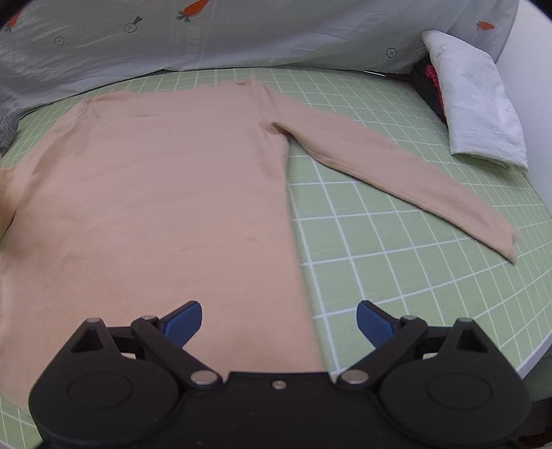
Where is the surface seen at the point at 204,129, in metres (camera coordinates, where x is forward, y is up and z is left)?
(0.310, 0.149, 0.103)

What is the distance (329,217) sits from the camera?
0.828 feet

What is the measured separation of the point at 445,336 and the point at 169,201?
247mm

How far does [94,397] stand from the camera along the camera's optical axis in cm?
3.9

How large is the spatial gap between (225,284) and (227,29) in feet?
1.614

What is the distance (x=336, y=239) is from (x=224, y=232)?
0.104 metres

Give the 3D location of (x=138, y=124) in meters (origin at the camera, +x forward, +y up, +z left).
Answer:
(0.309, 0.171, 0.212)

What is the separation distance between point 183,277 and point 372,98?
47.7 cm

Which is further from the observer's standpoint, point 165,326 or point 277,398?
point 165,326

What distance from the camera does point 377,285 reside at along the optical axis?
217 mm

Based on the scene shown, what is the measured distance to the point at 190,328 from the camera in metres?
0.108

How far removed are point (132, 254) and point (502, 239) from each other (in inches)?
17.84

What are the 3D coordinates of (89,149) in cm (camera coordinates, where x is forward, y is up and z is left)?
(27.6, 13.0, 27.6)

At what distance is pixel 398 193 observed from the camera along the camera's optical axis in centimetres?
27.9

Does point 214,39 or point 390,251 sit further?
point 214,39

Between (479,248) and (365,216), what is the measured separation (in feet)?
0.555

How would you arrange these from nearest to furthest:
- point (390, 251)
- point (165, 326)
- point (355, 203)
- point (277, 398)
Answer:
point (277, 398) < point (165, 326) < point (390, 251) < point (355, 203)

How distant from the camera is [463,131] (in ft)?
1.116

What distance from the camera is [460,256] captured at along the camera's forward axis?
0.247 meters

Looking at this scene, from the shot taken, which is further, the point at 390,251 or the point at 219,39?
the point at 219,39

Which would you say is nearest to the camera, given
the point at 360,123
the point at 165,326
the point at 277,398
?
the point at 277,398

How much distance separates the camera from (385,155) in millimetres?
320

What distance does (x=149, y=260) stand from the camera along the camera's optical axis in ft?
0.660
